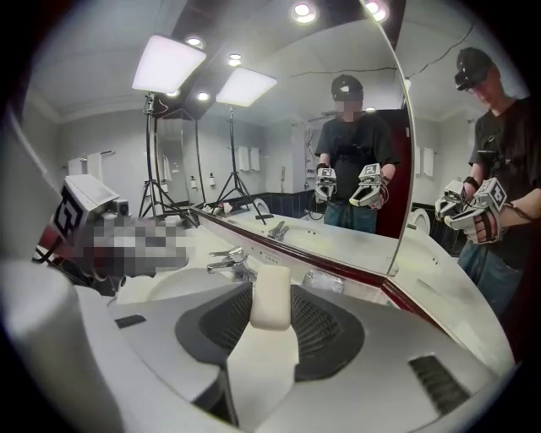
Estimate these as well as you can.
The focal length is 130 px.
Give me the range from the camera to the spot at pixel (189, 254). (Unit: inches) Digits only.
23.7
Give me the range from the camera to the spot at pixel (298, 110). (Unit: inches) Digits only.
62.4
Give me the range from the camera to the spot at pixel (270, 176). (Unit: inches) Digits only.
84.5
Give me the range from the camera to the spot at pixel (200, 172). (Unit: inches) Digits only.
56.2
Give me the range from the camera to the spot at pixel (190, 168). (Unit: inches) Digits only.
54.2
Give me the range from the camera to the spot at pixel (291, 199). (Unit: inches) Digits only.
81.2
